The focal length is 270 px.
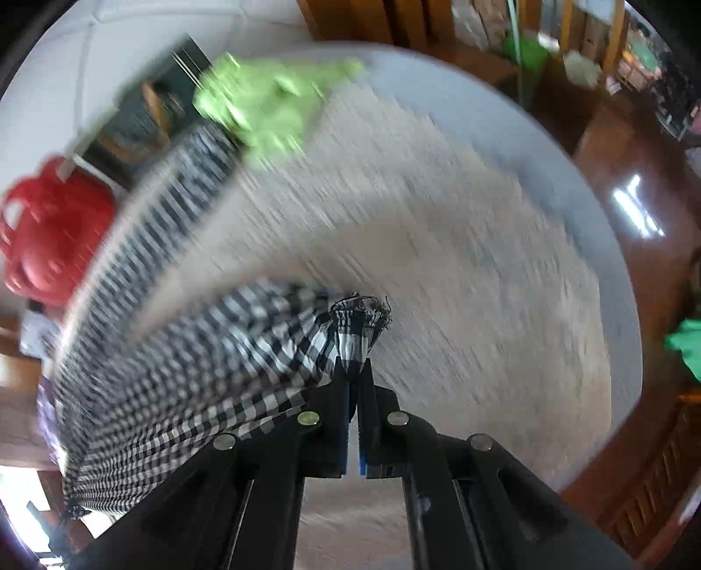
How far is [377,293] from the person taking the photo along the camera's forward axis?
22.6cm

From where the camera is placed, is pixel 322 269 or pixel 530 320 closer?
pixel 530 320

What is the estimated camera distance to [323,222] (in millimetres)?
257

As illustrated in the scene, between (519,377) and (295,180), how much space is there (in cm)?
29.7

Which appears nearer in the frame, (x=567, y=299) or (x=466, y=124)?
(x=567, y=299)

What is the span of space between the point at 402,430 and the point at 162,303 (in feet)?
1.125

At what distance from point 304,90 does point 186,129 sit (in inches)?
9.86

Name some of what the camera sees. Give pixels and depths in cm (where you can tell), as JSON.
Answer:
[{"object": "bright green garment", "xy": [267, 105], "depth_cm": 30.2}, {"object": "checked garment", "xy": [175, 359]}, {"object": "red basket", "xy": [53, 233]}]

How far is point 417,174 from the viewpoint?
0.806 ft

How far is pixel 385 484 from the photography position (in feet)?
0.597

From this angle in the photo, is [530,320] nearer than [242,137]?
Yes

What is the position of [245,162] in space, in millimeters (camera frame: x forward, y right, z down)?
(315, -142, -180)

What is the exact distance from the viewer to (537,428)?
162 millimetres

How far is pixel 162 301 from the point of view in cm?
29.3

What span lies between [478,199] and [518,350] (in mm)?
143

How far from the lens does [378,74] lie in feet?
1.010

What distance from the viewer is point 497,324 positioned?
0.195 meters

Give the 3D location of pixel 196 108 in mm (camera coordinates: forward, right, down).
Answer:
(331, -270, -326)
